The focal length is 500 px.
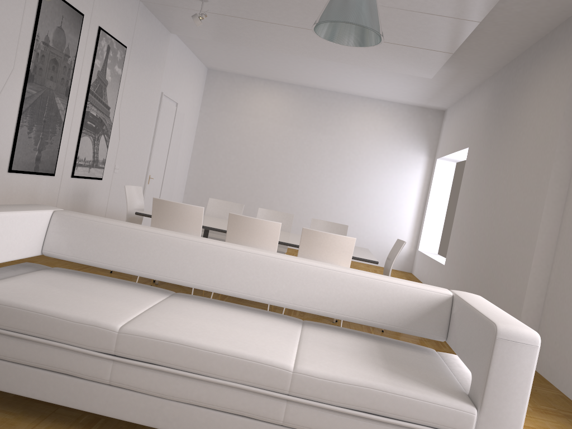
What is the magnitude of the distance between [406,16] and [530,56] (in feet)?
5.71

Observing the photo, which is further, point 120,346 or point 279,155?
point 279,155

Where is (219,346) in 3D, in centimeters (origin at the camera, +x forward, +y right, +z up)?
(207, -28, -59)

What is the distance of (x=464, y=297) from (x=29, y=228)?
2285mm

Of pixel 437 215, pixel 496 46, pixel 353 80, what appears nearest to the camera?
pixel 496 46

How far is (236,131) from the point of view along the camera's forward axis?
10.8 meters

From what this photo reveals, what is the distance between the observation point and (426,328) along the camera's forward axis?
2578 millimetres

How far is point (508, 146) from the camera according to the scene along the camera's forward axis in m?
6.10

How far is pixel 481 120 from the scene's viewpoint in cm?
754

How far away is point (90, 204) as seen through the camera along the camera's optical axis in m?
6.36

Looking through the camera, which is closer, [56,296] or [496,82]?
[56,296]

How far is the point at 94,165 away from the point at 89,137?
0.41 metres

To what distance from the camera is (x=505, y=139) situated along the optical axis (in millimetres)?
6264

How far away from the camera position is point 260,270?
8.75ft

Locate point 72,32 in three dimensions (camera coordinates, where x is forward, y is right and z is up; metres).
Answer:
(5.20, -2.24, 1.80)

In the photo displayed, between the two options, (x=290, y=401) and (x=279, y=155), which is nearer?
(x=290, y=401)

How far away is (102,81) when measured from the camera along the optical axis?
19.7 ft

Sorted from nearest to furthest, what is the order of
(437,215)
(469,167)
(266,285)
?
(266,285) → (469,167) → (437,215)

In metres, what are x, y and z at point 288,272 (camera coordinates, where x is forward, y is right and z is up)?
(2.66, 0.01, -0.37)

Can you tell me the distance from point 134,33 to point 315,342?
18.5 feet

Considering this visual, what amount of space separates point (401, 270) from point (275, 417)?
8920 mm

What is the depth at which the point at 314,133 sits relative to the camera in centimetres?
1069

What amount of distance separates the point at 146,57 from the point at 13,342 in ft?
19.0
